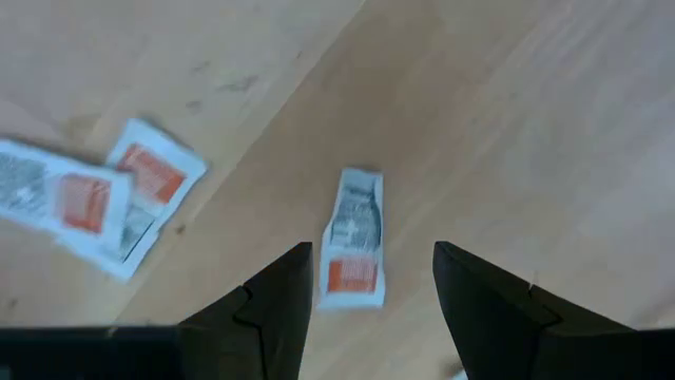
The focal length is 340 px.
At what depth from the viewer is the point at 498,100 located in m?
0.117

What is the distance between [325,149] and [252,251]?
5.1 centimetres

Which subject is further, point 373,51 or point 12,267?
point 12,267

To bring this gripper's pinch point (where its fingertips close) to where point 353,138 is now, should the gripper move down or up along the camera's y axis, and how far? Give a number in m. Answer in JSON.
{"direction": "up", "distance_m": 0.038}

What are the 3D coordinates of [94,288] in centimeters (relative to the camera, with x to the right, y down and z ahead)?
(-10.3, 4.0, 14.1)

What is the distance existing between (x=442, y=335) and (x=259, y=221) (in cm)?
9.9

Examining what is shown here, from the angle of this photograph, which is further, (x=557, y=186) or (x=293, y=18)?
(x=557, y=186)

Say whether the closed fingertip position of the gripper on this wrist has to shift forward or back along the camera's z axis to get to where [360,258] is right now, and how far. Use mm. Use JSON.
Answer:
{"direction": "forward", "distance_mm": 30}

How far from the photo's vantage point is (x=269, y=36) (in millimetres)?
107

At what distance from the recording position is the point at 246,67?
0.110m

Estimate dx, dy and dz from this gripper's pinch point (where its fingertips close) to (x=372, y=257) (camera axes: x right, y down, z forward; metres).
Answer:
(0.003, 0.007, 0.029)

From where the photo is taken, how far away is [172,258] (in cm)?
13.7

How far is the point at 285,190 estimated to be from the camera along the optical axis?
127 mm

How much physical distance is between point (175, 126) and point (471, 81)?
10.2 centimetres

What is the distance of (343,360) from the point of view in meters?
0.161

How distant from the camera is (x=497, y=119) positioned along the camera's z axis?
0.119 meters

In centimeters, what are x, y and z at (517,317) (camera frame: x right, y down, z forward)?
(3.3, 2.3, 6.3)

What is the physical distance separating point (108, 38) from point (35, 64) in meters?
0.026

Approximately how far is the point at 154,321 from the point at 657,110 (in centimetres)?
21.4

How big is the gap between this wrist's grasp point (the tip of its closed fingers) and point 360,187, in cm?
2.8

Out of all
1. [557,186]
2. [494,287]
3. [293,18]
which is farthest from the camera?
[557,186]

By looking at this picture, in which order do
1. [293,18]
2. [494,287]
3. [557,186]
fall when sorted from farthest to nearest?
[557,186]
[293,18]
[494,287]

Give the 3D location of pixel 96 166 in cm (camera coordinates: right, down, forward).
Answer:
(-8.7, -1.0, 12.1)

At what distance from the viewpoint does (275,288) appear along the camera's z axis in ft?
0.238

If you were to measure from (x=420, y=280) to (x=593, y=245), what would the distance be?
0.240 feet

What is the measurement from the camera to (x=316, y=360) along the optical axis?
0.161 meters
